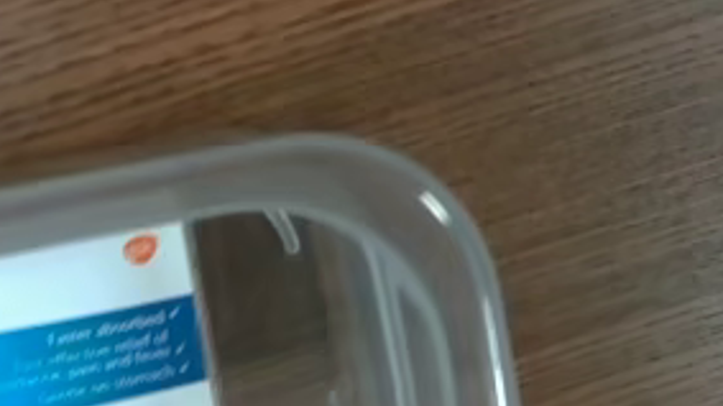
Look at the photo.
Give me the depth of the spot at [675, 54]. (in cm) 18.7cm.
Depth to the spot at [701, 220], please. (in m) 0.196m.
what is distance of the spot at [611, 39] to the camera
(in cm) 18.4cm.
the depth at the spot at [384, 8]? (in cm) 17.7cm.
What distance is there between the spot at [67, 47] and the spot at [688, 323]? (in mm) 156mm.
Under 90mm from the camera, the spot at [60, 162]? Nope.
